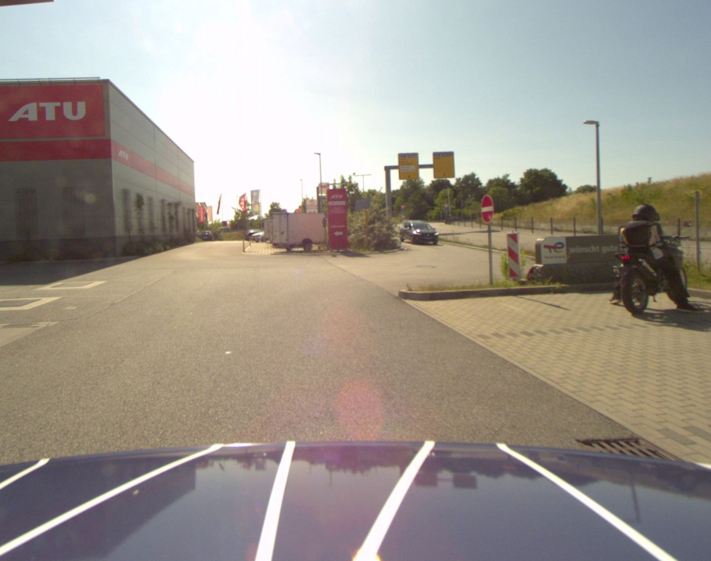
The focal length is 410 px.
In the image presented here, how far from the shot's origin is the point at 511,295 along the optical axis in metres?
8.76

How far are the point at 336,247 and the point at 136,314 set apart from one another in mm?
16117

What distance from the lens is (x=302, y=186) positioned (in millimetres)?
54758

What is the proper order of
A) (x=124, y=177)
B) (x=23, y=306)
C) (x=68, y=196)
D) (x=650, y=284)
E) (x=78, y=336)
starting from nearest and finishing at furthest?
(x=78, y=336), (x=650, y=284), (x=23, y=306), (x=68, y=196), (x=124, y=177)

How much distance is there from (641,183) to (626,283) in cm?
4874

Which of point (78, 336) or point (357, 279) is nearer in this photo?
point (78, 336)

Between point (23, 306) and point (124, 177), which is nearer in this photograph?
point (23, 306)

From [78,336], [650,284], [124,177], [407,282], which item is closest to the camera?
[78,336]

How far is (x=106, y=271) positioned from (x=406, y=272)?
1178 cm

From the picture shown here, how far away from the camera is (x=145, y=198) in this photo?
24376mm

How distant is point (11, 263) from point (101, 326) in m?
16.4

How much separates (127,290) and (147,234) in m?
14.9

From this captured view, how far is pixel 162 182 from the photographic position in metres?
28.4

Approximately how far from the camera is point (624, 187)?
146ft

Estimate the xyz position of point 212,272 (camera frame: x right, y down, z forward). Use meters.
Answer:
(-5.55, -0.31, 15.04)

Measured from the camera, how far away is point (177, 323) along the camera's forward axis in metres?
7.17

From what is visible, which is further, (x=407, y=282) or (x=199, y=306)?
(x=407, y=282)

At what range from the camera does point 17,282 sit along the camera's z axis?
12288mm

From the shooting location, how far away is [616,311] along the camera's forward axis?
25.2 feet

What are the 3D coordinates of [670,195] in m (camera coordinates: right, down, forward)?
(26.24, -7.53, 39.31)

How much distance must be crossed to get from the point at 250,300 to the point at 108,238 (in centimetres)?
1446

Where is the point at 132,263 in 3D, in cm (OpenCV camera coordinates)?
(-1094, -80, 1848)

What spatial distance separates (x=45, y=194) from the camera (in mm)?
18545
